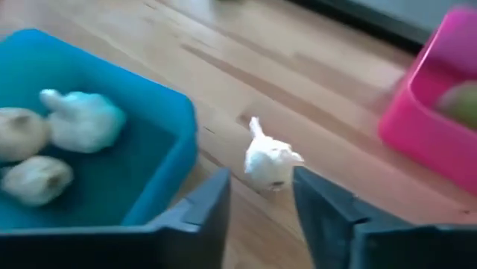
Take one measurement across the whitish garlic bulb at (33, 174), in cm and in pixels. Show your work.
Physical span ≈ 3.6 cm
Endpoints: (26, 160), (48, 201)
Span in the image = √((48 - 26)² + (201 - 160)²) = 47 px
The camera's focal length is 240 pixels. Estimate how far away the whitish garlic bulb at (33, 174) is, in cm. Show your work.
Depth = focal length · physical span / span in the image = 240 · 3.6 / 47 = 18.4 cm
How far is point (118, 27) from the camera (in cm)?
30.1
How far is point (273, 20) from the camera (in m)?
0.300
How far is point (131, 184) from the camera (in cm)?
21.3
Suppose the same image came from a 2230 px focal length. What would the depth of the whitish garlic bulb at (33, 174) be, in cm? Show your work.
Depth = focal length · physical span / span in the image = 2230 · 3.6 / 47 = 170.8 cm
